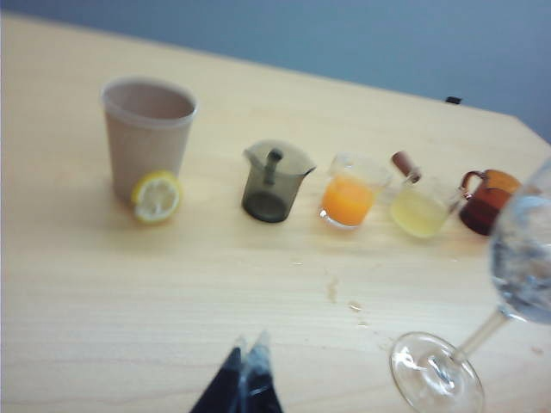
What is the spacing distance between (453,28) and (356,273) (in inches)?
74.41

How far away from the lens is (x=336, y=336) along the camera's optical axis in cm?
29.7

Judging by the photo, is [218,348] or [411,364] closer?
[218,348]

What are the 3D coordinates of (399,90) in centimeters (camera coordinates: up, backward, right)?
(60.5, -202.7, 60.1)

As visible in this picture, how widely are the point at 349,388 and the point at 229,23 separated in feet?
5.419

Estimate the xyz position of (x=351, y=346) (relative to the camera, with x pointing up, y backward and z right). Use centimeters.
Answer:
(-10.5, -29.5, 5.2)

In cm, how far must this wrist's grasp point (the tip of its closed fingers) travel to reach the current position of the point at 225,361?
17.6

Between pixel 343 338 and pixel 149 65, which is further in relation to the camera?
pixel 149 65

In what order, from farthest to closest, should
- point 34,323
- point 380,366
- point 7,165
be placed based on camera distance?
point 7,165 > point 380,366 > point 34,323

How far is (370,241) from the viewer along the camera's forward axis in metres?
0.401

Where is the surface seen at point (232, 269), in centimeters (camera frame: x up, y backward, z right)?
(-5.1, -32.0, -4.1)

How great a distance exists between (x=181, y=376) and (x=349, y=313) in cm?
14.1

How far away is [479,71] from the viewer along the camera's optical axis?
6.700 ft

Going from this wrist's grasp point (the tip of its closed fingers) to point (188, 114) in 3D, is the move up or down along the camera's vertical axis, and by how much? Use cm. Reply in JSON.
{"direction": "up", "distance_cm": 11.6}

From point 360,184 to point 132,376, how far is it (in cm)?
25.8

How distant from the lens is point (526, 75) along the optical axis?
2104 millimetres

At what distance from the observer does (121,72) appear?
20.94 inches

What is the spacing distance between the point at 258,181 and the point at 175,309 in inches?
5.21

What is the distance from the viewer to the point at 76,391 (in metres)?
0.219

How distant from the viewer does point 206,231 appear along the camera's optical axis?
1.133ft

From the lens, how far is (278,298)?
0.310m

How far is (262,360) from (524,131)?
824 mm

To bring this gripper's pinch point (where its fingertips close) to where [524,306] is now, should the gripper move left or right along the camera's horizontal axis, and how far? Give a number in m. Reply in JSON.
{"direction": "right", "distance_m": 0.132}

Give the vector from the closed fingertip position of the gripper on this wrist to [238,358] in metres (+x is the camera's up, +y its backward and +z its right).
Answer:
(-0.063, -0.167, -0.020)

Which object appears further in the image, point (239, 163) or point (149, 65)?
point (149, 65)

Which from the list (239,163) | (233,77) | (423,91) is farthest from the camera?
(423,91)

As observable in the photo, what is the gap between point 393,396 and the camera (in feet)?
0.895
